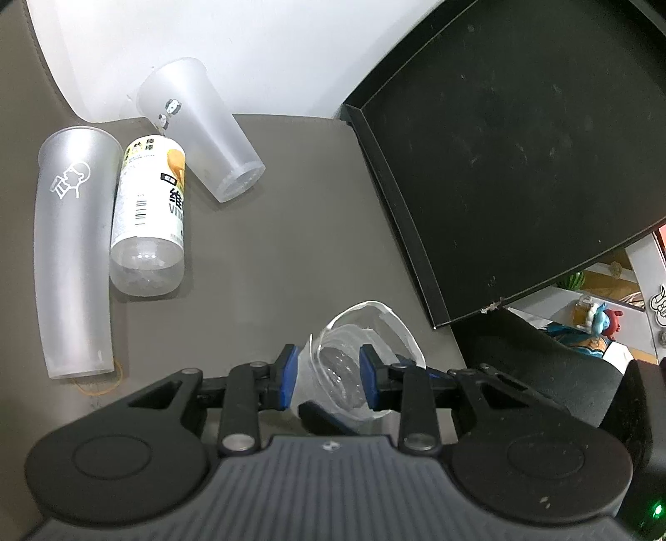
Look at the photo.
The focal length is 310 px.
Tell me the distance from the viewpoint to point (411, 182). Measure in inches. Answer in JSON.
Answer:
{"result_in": 14.6}
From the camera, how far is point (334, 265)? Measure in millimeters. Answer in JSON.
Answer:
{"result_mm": 319}
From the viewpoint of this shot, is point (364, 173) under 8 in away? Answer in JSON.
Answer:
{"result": false}
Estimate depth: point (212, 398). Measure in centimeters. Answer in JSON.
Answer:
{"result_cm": 9.0}
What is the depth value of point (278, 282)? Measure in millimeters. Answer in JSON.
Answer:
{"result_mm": 287}
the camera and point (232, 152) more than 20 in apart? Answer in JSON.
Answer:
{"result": false}
